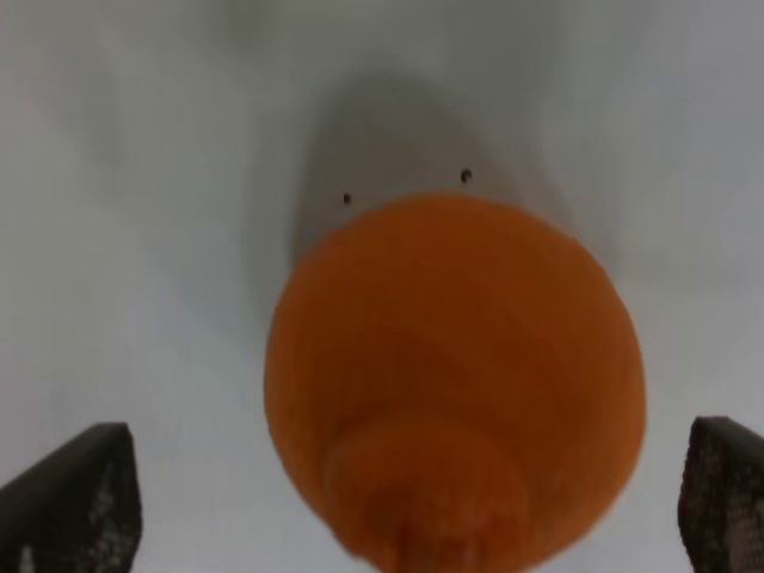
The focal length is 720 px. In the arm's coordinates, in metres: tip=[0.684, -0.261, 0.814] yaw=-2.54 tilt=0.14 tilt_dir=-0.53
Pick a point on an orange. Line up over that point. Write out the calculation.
Orange: at (453, 381)
Going straight down, the gripper lands at: (407, 475)
Gap right in the image ≈ 0.008 m
Gap up in the image ≈ 0.012 m
Image right, in the arm's axes = (cos(yaw), sin(yaw)) = (cos(-2.54), sin(-2.54)) = (-0.824, -0.566)
Image up, in the arm's axes = (-sin(yaw), cos(yaw)) = (0.566, -0.824)
Move = gap right × image right + gap up × image up = 0.008 × (-0.824, -0.566) + 0.012 × (0.566, -0.824) = (0.000, -0.014) m
Target = tip + move = (0.684, -0.261) + (0.000, -0.014) = (0.684, -0.275) m
Length of the move = √(0.000² + (-0.014)²) = 0.014 m
Lined up before moving (within 0.02 m)? 0.014 < 0.02, so yes
